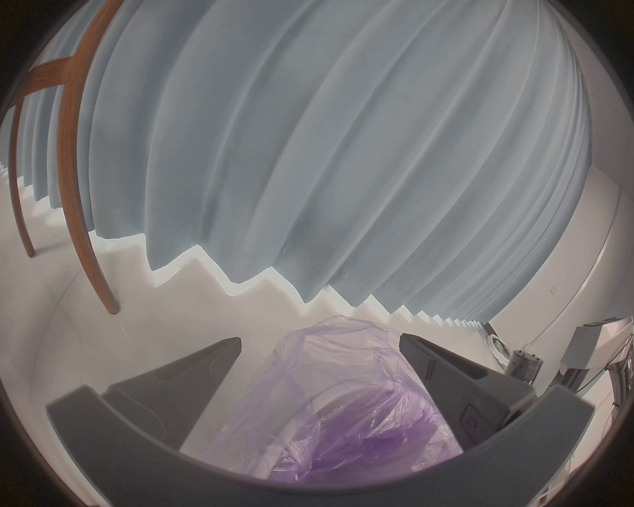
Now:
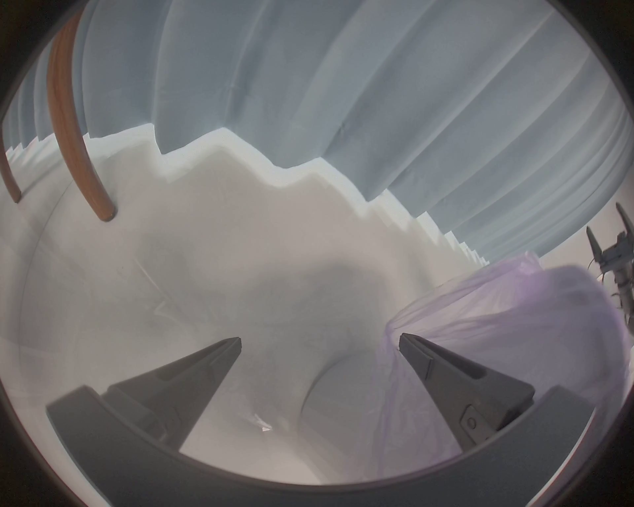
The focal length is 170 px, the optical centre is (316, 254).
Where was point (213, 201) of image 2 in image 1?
[187, 308]
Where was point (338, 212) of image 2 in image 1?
[282, 312]
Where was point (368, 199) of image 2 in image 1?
[305, 301]
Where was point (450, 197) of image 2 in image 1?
[390, 282]
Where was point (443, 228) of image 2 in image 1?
[390, 308]
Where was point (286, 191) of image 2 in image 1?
[240, 298]
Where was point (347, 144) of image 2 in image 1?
[288, 258]
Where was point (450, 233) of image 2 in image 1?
[402, 308]
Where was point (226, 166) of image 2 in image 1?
[198, 279]
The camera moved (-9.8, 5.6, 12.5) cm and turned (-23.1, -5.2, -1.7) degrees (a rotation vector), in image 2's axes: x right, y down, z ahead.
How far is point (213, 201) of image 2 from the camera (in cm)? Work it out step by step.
In image 1: (187, 308)
Lens distortion: too large to triangulate
Depth ≈ 22.5 cm
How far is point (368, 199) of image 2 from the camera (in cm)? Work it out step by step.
In image 1: (305, 301)
Lens distortion: small
Without the rotation = (305, 301) rotated by (23.1, 5.2, 1.7) degrees = (320, 231)
Disparity in x = 320 - 368 = -48 px
Pixels from centre = 320 - 316 = 4 px
Depth = (focal length * move right - pixels from centre * move ahead) / disparity = (170 * (-9.8) - 4 * 12.5) / (-48) = (-1666 - 50) / (-48) = -1716 / (-48) = 35.8 cm
